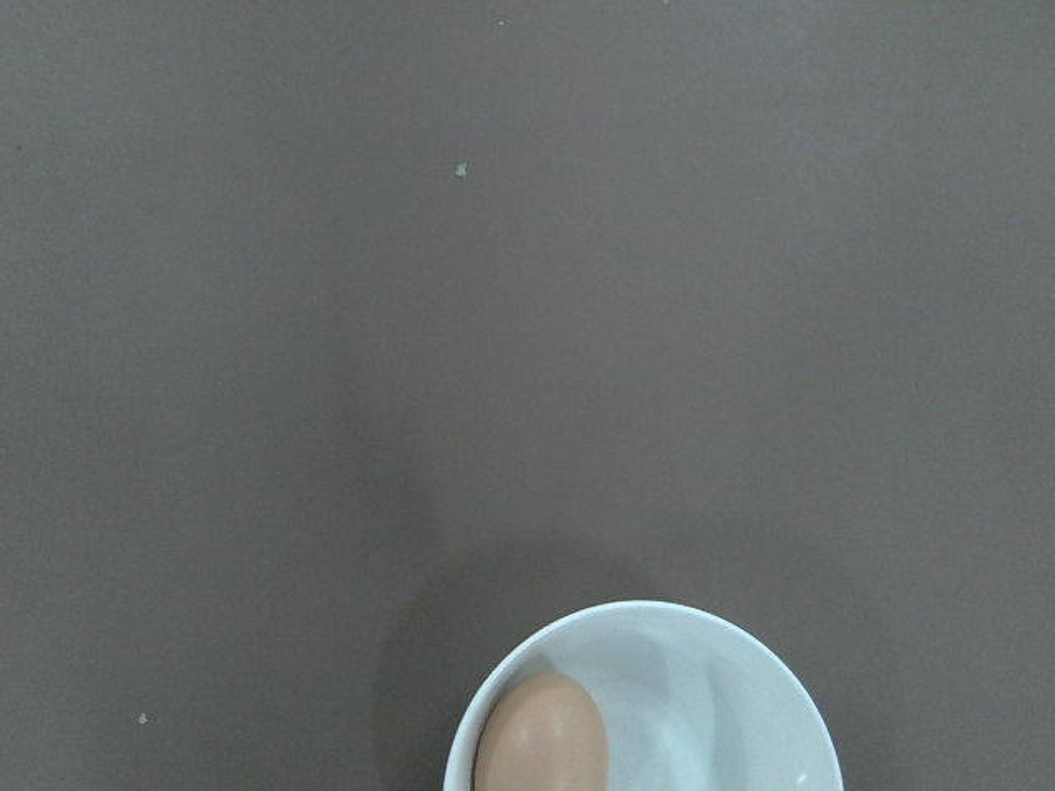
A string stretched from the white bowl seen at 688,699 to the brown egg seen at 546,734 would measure 5.8 centimetres.
